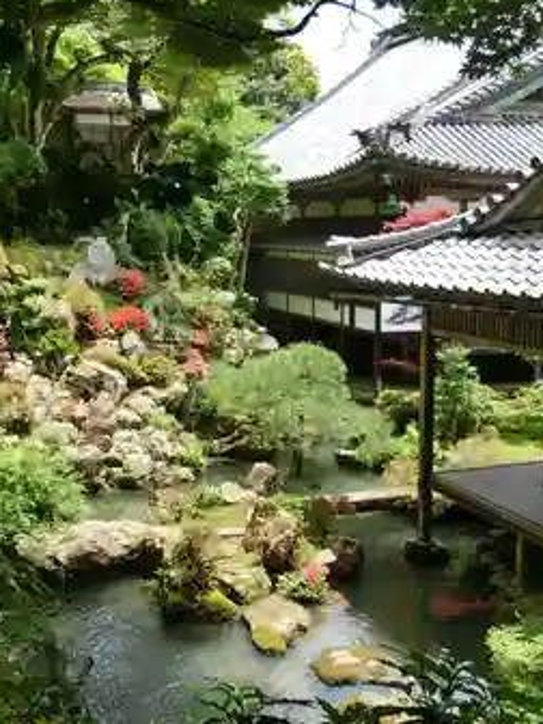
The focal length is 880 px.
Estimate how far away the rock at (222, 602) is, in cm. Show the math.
Opposite edges: (204, 592), (235, 619)
Real size ≈ 34.8 cm
Size in pixels = √((235 - 204)² + (619 - 592)²) = 41 px
Depth = focal length × real size / size in pixels = 880 × 34.8 / 41 = 746.9 cm
